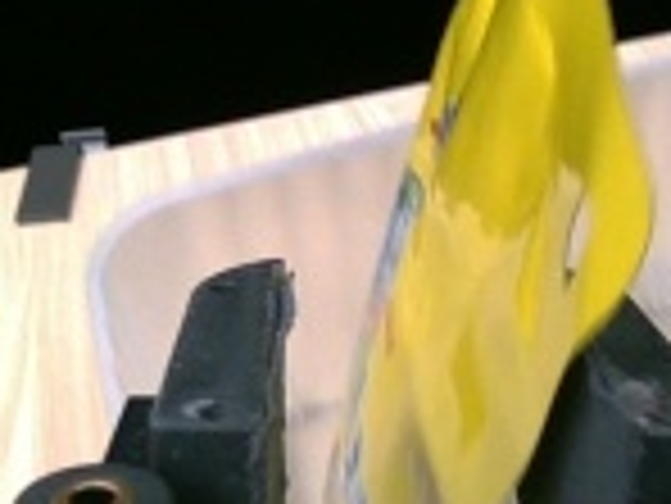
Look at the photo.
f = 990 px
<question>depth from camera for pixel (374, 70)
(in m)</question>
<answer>0.991 m</answer>
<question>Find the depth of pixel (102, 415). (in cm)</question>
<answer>31.5 cm</answer>
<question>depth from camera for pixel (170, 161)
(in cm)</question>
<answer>40.8 cm</answer>
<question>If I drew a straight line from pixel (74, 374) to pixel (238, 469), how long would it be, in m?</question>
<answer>0.267 m</answer>
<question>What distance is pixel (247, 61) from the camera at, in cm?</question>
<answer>95.3 cm</answer>
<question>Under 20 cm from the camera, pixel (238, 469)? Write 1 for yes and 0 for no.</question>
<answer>1</answer>
